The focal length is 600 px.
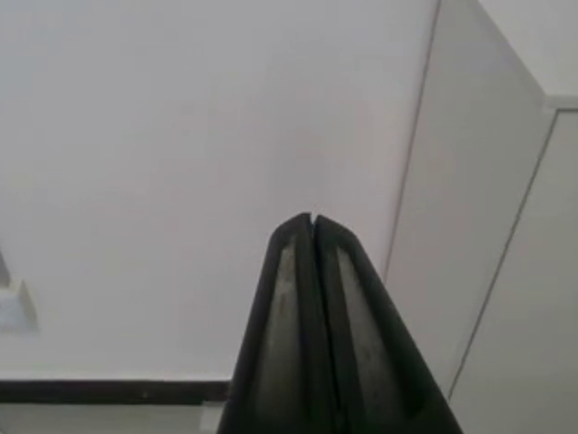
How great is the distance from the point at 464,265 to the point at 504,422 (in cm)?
17.8

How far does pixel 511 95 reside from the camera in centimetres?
39.9

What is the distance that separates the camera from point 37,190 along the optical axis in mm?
689

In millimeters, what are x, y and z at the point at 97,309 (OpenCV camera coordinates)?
(-269, 129, 821)

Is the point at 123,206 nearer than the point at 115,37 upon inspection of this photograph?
No

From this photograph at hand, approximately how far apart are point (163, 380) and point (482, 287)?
626 mm

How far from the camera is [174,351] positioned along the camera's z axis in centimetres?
88.8

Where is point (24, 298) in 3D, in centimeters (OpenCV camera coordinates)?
(-35.8, 11.0, 78.7)

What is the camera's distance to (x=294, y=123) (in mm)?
648

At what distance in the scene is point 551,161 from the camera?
0.362m

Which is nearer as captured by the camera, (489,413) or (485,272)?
(485,272)

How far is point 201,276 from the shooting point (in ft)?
2.582

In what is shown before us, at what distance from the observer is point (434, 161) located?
0.576 metres

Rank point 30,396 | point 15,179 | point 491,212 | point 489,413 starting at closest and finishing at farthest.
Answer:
point 491,212 → point 489,413 → point 15,179 → point 30,396

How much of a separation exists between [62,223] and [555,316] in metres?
0.550

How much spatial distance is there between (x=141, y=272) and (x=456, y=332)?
437 mm

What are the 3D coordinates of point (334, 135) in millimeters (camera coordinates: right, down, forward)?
(48, -87, 660)

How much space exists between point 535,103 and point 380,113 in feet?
0.952

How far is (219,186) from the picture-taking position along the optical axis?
0.697 m

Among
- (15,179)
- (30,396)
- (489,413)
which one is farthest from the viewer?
(30,396)

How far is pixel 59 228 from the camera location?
726 mm

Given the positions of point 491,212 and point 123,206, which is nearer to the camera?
point 491,212

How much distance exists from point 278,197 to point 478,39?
1.021 ft
